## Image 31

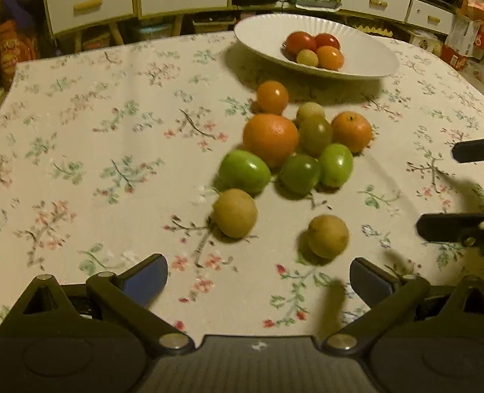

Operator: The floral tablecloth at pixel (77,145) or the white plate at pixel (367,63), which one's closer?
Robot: the floral tablecloth
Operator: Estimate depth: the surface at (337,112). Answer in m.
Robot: 0.260 m
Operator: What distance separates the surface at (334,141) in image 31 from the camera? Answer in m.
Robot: 0.221 m
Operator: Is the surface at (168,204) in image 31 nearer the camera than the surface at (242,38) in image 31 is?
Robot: yes
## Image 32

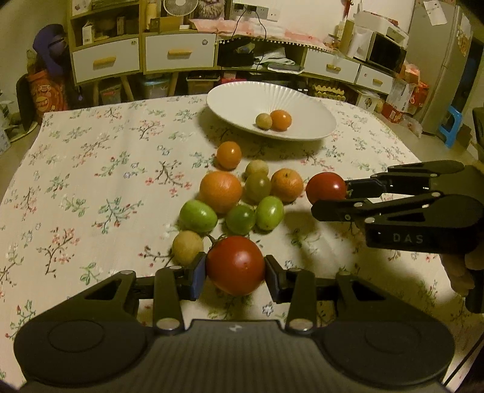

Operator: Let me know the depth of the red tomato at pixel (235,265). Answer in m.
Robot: 0.128 m
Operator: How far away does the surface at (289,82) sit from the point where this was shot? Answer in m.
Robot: 1.232 m
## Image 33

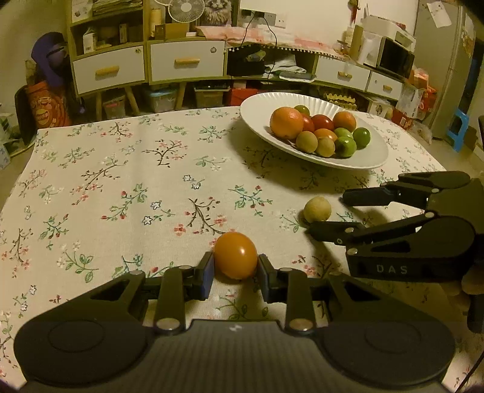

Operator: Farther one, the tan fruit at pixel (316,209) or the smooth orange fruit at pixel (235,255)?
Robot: the tan fruit
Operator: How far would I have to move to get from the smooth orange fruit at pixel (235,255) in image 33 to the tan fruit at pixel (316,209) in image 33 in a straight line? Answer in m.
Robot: 0.090 m
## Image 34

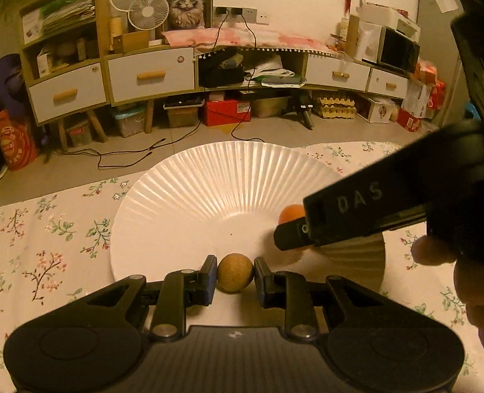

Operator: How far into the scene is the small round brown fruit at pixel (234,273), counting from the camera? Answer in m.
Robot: 0.130 m
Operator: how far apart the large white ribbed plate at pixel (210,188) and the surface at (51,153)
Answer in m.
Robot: 1.177 m
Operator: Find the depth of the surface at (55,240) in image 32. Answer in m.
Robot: 0.172 m
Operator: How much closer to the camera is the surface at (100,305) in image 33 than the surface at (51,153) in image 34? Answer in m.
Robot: 0.834 m
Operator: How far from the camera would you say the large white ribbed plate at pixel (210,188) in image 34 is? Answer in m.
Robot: 0.221 m
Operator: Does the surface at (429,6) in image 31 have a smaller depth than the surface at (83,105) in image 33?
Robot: no
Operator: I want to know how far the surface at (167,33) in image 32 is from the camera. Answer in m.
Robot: 0.812 m
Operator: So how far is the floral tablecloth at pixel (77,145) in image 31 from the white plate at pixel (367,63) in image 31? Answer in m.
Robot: 0.343 m
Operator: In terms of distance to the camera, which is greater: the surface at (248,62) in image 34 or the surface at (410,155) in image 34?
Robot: the surface at (248,62) in image 34
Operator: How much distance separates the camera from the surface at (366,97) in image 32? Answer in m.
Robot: 1.354 m
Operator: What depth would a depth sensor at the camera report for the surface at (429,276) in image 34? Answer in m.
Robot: 0.168 m
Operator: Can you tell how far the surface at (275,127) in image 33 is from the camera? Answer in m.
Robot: 0.249 m
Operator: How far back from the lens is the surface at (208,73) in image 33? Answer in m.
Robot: 0.968 m
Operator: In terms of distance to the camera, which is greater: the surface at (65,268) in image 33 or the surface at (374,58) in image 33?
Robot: the surface at (374,58) in image 33
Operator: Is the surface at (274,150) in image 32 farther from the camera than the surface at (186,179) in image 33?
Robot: yes
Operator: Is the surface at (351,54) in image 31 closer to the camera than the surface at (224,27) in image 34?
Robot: yes
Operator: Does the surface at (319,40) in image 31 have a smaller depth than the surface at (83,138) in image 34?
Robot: yes
